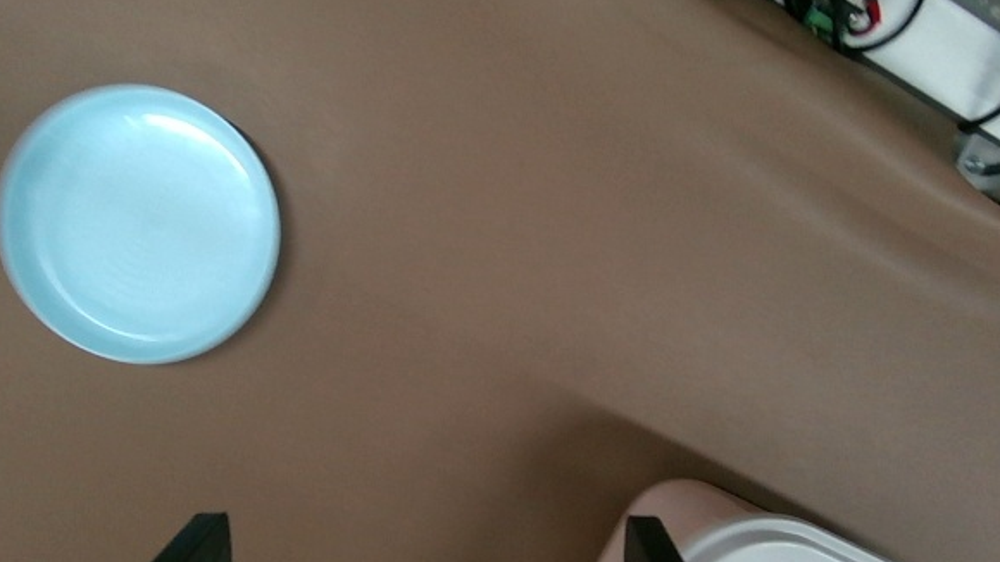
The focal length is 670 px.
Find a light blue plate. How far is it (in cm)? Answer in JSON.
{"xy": [140, 214], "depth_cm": 46.2}
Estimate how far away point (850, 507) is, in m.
0.509
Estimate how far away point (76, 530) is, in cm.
48.1
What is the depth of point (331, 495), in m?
0.488
